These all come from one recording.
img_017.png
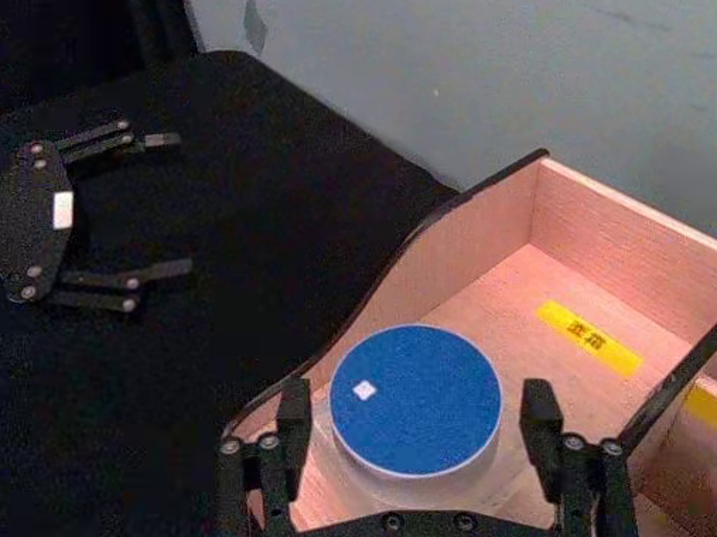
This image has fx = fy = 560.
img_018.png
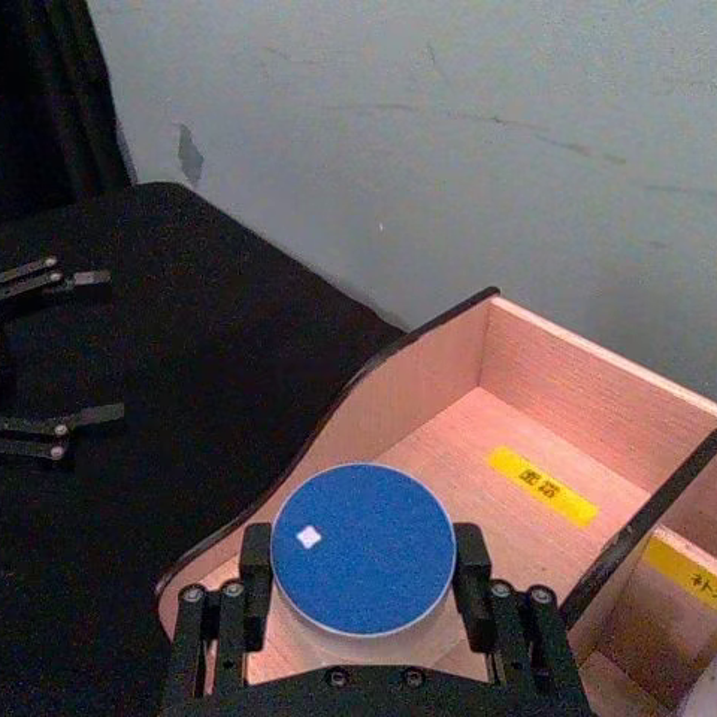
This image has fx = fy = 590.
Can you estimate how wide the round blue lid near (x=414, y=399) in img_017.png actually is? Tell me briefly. The width across the round blue lid near (x=414, y=399) in img_017.png works out to 4.6 cm.
